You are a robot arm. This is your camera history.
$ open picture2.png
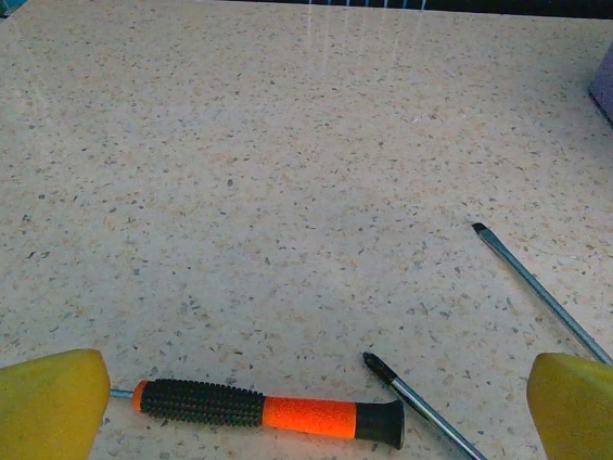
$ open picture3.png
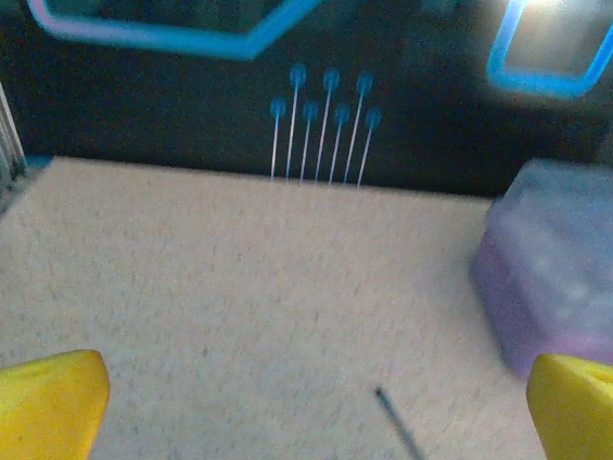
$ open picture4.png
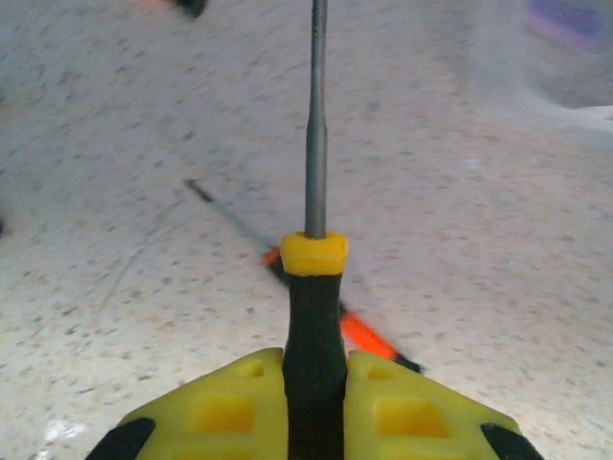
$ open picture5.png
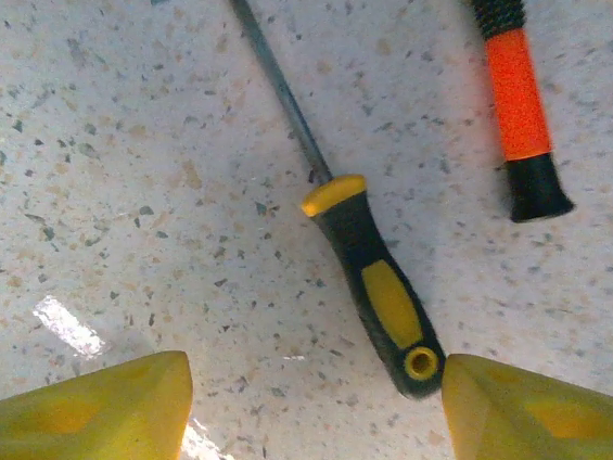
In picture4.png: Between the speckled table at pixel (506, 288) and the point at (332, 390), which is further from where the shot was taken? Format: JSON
{"estimate": "speckled table at pixel (506, 288)"}
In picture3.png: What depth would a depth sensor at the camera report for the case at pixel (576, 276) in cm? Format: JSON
{"estimate_cm": 28.8}
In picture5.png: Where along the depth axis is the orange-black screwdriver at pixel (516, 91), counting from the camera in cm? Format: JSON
{"estimate_cm": 10.4}
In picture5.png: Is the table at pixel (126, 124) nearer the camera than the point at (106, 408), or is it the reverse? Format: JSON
{"estimate": "point at (106, 408)"}
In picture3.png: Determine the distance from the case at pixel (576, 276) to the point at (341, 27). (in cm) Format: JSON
{"estimate_cm": 31.5}
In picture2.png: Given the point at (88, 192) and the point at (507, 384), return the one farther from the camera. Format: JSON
{"estimate": "point at (88, 192)"}
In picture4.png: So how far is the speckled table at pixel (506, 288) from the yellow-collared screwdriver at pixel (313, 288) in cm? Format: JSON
{"estimate_cm": 18.8}
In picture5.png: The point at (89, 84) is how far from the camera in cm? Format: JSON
{"estimate_cm": 10.5}
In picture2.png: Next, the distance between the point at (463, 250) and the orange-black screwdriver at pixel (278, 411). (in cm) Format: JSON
{"estimate_cm": 11.8}
